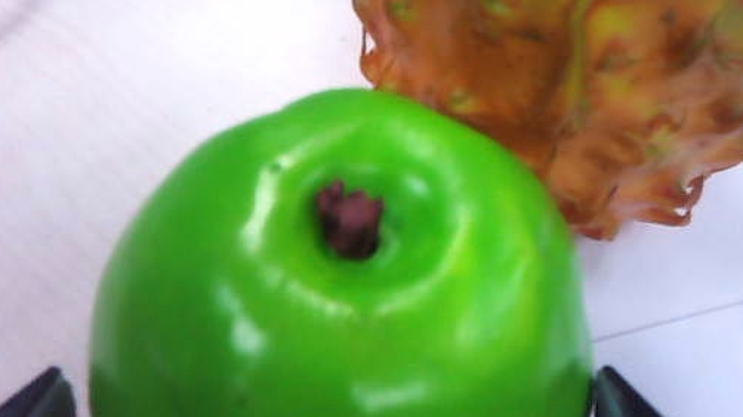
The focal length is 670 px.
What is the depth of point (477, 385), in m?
0.077
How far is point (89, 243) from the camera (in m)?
0.157
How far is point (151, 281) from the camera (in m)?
0.082
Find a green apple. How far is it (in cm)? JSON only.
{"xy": [342, 323], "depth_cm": 7.6}
